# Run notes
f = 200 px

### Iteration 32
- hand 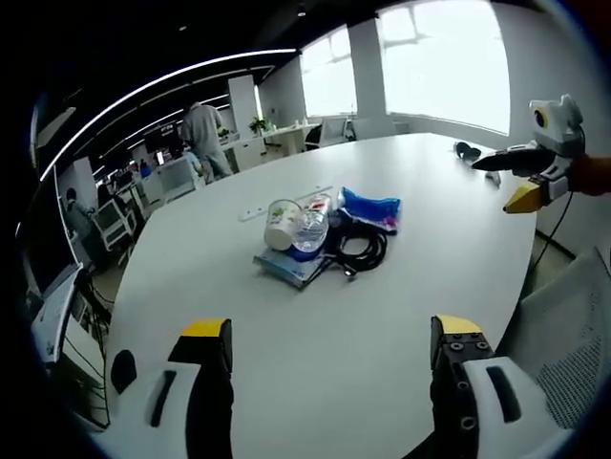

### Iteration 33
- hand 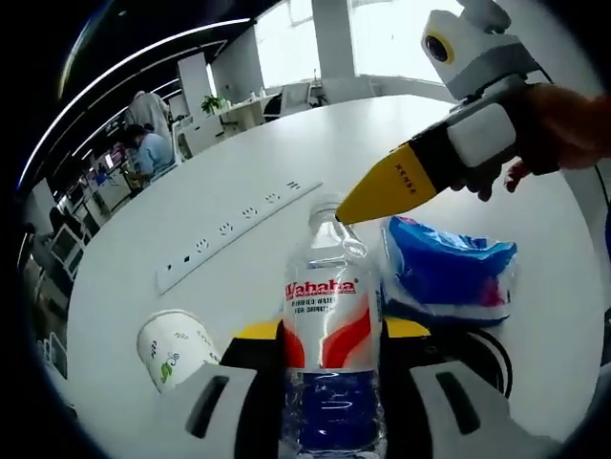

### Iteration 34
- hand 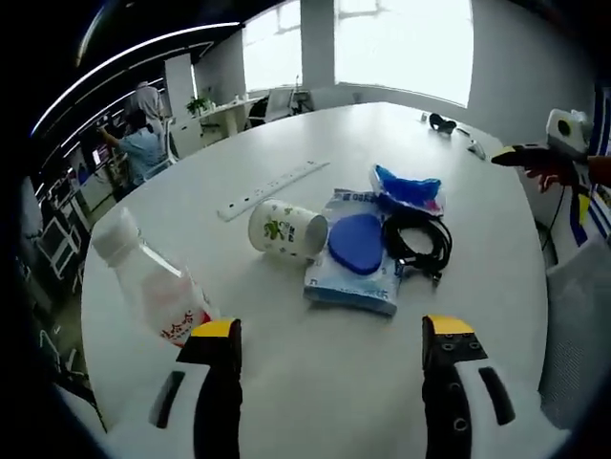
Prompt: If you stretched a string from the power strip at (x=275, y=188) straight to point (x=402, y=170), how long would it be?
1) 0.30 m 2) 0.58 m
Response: 1) 0.30 m

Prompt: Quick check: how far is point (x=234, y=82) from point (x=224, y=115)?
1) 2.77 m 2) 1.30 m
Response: 2) 1.30 m

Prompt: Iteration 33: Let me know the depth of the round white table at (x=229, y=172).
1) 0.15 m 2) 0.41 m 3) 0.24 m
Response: 2) 0.41 m

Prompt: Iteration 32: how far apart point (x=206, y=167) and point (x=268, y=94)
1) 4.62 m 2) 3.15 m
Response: 1) 4.62 m

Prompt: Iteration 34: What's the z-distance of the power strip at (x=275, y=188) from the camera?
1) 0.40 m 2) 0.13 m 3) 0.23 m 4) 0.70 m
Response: 1) 0.40 m

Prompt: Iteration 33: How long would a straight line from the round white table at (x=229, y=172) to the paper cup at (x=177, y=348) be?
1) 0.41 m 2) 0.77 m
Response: 1) 0.41 m

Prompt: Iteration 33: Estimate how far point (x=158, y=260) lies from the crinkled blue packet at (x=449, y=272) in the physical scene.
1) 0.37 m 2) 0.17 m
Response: 1) 0.37 m

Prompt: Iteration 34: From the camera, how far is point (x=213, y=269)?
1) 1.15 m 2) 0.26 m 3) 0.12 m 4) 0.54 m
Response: 2) 0.26 m

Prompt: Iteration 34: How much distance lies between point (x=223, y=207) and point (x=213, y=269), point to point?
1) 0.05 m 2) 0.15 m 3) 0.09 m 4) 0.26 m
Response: 2) 0.15 m

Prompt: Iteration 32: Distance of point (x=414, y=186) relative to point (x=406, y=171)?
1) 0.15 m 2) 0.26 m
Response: 1) 0.15 m

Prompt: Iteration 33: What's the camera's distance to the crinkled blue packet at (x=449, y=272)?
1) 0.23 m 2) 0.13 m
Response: 2) 0.13 m

